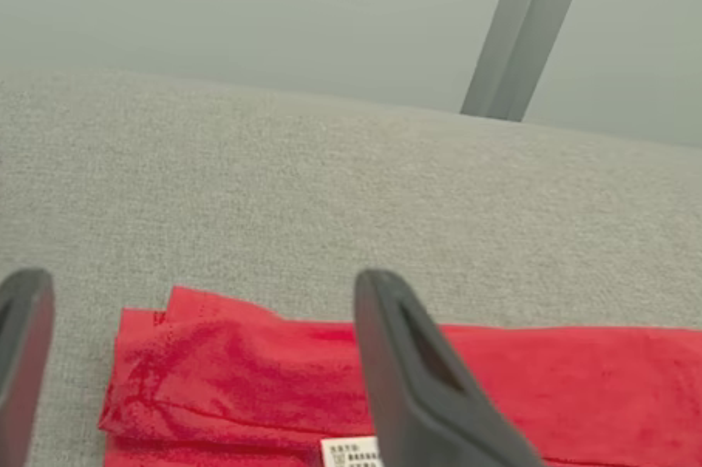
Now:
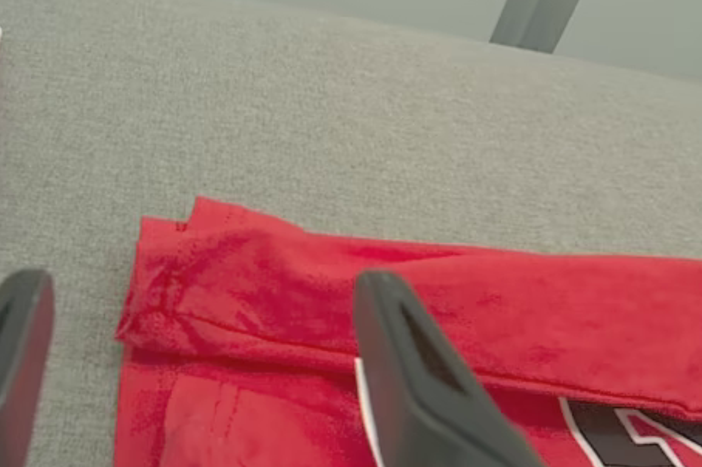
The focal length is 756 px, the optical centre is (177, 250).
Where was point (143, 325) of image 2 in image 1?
[123, 414]
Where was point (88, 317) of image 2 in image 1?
[74, 407]
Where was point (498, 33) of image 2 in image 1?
[468, 103]
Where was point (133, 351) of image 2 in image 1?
[115, 439]
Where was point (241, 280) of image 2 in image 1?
[215, 368]
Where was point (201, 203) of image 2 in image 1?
[178, 291]
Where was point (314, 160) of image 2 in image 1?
[286, 241]
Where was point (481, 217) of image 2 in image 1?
[446, 290]
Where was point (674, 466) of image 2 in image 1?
out of view
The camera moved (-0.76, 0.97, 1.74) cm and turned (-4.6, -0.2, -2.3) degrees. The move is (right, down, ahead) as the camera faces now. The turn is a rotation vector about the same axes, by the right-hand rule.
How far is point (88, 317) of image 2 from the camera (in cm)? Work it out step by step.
In image 1: (74, 407)
Lens distortion: small
Without the rotation = (74, 407) rotated by (4.6, 0.2, 2.3) degrees = (73, 340)
Disparity in y = 340 − 317 = 23 px
Pixels from centre = 340 − 250 = 90 px
Depth = (focal length × move down − pixels from centre × move ahead) / disparity = (756 × 0.97 − 90 × 1.74) / 23 = (733.32 − 156.6) / 23 = 576.72 / 23 = 25.1 cm
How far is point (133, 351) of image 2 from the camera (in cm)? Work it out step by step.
In image 1: (115, 439)
Lens distortion: small
Without the rotation = (115, 439) rotated by (4.6, 0.2, 2.3) degrees = (112, 373)
Disparity in y = 373 − 351 = 22 px
Pixels from centre = 373 − 250 = 123 px
Depth = (focal length × move down − pixels from centre × move ahead) / disparity = (756 × 0.97 − 123 × 1.74) / 22 = (733.32 − 214.02) / 22 = 519.3 / 22 = 23.6 cm
